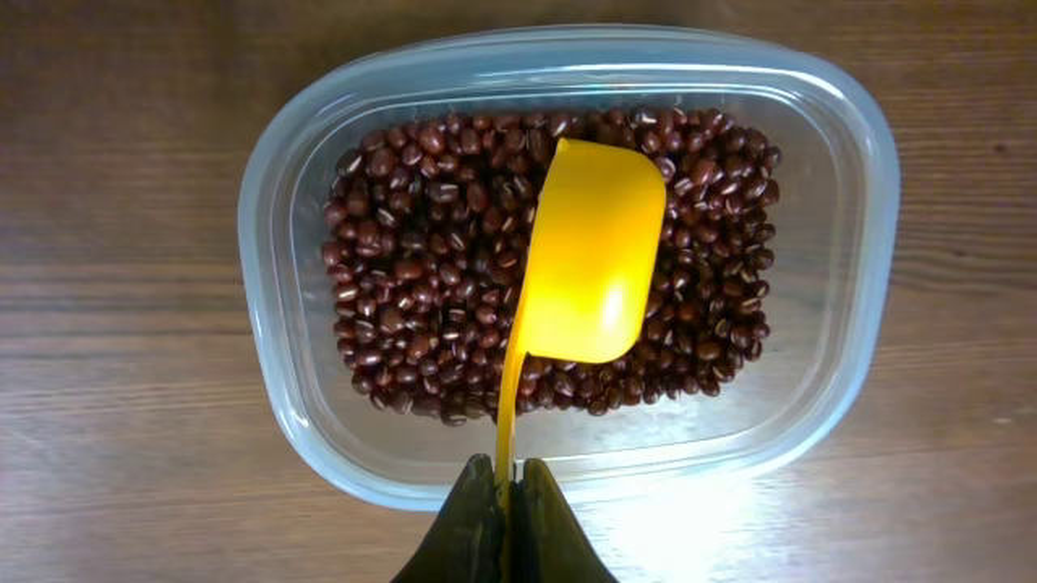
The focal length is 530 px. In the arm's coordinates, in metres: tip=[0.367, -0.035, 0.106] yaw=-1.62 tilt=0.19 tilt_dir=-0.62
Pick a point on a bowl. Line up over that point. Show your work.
Bowl: at (391, 455)
Going straight down, the gripper lands at: (487, 322)
Error right in the picture ≈ -0.040 m
Error up in the picture ≈ -0.067 m
Picture right, in the arm's axes = (cos(yaw), sin(yaw)) = (cos(-1.62), sin(-1.62)) = (-0.049, -0.999)
Picture up, in the arm's axes = (-sin(yaw), cos(yaw)) = (0.999, -0.049)
Move = error right · picture right + error up · picture up = -0.040 · (-0.049, -0.999) + (-0.067) · (0.999, -0.049) = (-0.065, 0.043) m
New position = tip + move = (0.367, -0.035) + (-0.065, 0.043) = (0.302, 0.008) m
Distance to move = √((-0.065)² + 0.043²) = 0.078 m
Lined up already (within 0.02 m)? 0.078 ≥ 0.02, so no
